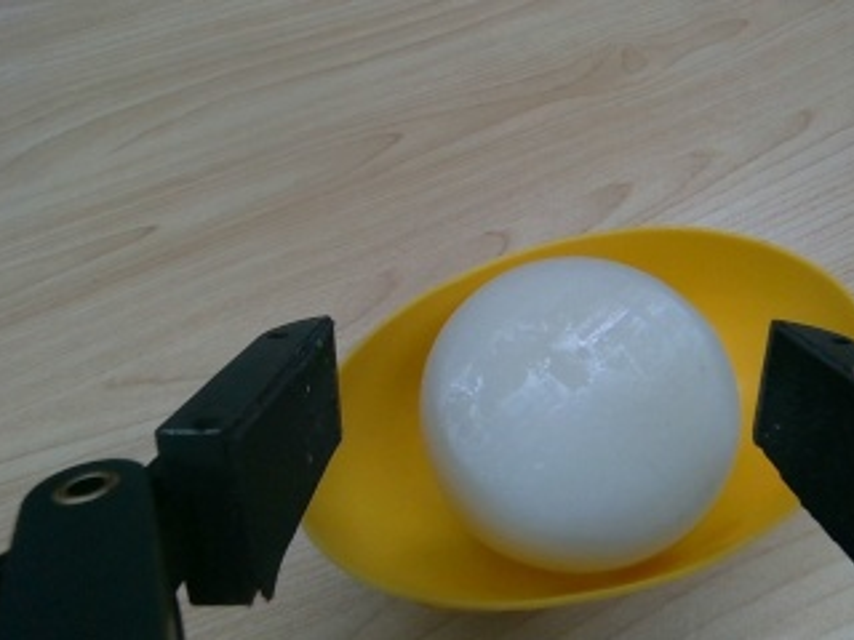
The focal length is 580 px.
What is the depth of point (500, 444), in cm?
10.9
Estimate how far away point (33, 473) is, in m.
0.173
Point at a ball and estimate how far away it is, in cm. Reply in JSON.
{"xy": [580, 409], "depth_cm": 11.0}
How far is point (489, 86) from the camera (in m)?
0.242
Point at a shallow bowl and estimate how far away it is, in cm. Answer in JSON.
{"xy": [780, 286], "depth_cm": 13.8}
